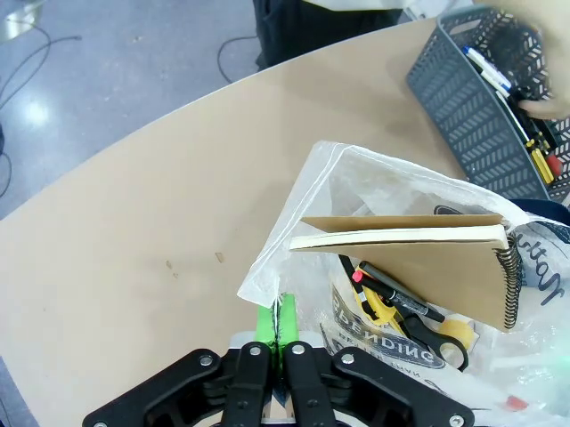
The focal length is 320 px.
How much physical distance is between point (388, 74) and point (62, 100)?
1.62m

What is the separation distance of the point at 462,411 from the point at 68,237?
416 millimetres

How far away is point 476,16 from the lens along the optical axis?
11.53 inches

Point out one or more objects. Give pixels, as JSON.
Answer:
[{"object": "spiral notebook", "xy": [428, 271]}]

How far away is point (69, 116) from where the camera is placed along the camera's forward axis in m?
1.32

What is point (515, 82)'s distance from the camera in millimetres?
368

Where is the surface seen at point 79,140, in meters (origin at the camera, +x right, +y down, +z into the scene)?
(-0.944, -0.378, 1.307)

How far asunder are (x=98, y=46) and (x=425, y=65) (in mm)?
1752

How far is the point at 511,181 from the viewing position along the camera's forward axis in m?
0.30

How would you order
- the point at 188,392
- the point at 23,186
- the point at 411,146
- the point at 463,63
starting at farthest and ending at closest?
the point at 23,186 > the point at 411,146 > the point at 463,63 > the point at 188,392

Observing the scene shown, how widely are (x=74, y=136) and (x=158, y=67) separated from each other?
53.1 cm

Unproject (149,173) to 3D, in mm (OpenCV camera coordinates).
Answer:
(-155, -56, 366)

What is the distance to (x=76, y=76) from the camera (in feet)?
4.46

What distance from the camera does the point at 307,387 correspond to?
8.5 cm

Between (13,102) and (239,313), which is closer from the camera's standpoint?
(239,313)

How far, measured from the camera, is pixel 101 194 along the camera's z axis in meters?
0.36

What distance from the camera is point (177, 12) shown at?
144.8 cm

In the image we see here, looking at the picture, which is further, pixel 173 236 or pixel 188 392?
pixel 173 236
